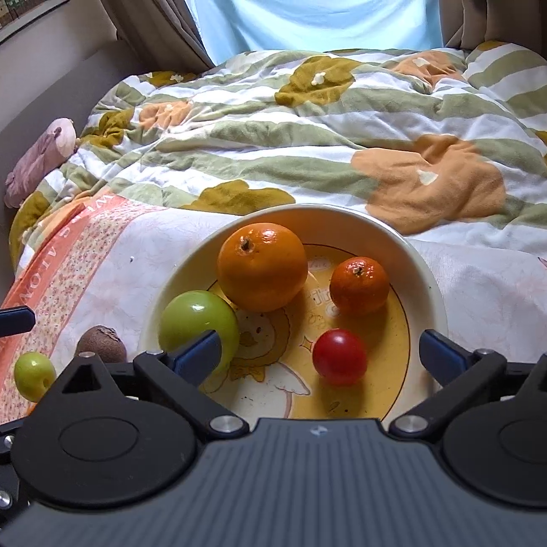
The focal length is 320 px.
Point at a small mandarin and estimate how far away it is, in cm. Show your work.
Position in the image: (358, 286)
Endpoints: (329, 286), (390, 286)
Span in pixels = 390 - 329 = 61 px
Actual span ≈ 3.7 cm
Depth = focal length × actual span / span in pixels = 320 × 3.7 / 61 = 19.4 cm
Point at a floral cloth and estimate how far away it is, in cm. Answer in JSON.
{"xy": [115, 269], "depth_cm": 29.3}
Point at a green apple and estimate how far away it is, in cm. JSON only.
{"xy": [197, 322], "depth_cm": 16.4}
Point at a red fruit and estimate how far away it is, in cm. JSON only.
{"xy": [339, 357], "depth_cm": 15.5}
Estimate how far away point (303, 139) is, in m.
0.653
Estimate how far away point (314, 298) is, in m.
0.213
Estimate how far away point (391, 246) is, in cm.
19.3
